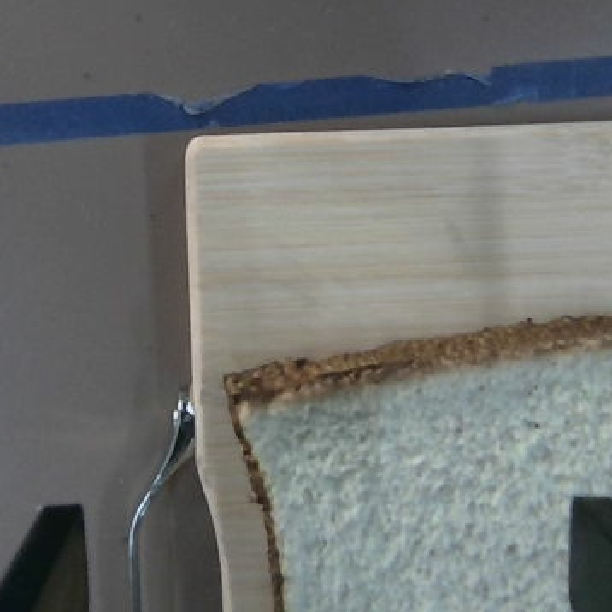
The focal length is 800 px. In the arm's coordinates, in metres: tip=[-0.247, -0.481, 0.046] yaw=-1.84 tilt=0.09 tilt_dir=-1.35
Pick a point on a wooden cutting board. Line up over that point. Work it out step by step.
Wooden cutting board: pixel (349, 240)
Where the gripper would land: (309, 481)
Gap right in the image ≈ 0.012 m
Gap up in the image ≈ 0.053 m
Image right, in the arm's axes = (cos(yaw), sin(yaw)) = (cos(-1.84), sin(-1.84)) = (-0.266, -0.964)
Image up, in the arm's axes = (-sin(yaw), cos(yaw)) = (0.964, -0.266)
Move = gap right × image right + gap up × image up = 0.012 × (-0.266, -0.964) + 0.053 × (0.964, -0.266) = (0.048, -0.026) m
Goal = tip + move = (-0.247, -0.481) + (0.048, -0.026) = (-0.199, -0.507) m
Distance to move = √(0.048² + (-0.026)²) = 0.055 m
Already lined up (within 0.02 m)? 0.055 ≥ 0.02, so no
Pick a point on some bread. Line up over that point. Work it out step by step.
Bread: pixel (417, 469)
Where the gripper would land: (309, 481)
Gap right in the image ≈ 0.025 m
Gap up in the image ≈ 0.002 m
Image right, in the arm's axes = (cos(yaw), sin(yaw)) = (cos(-1.84), sin(-1.84)) = (-0.266, -0.964)
Image up, in the arm's axes = (-sin(yaw), cos(yaw)) = (0.964, -0.266)
Move = gap right × image right + gap up × image up = 0.025 × (-0.266, -0.964) + 0.002 × (0.964, -0.266) = (-0.005, -0.025) m
Goal = tip + move = (-0.247, -0.481) + (-0.005, -0.025) = (-0.252, -0.506) m
Distance to move = √((-0.005)² + (-0.025)²) = 0.025 m
Already lined up (within 0.02 m)? 0.025 ≥ 0.02, so no
